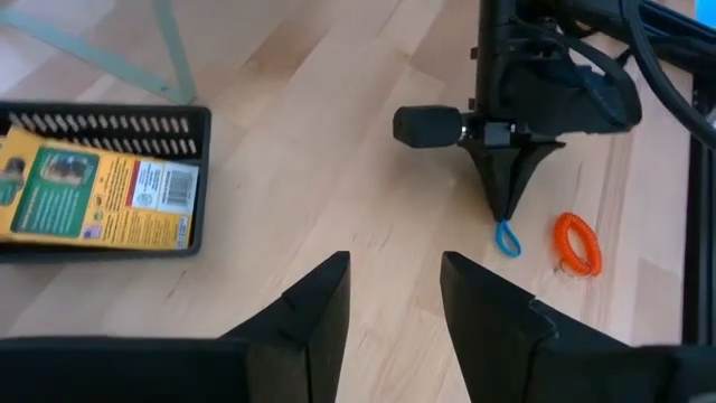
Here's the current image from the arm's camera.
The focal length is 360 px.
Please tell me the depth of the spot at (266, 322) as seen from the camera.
6 cm.
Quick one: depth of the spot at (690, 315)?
32 cm.
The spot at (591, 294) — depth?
31 cm.
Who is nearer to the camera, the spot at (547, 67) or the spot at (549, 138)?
The spot at (547, 67).
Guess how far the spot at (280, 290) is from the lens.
27 cm.
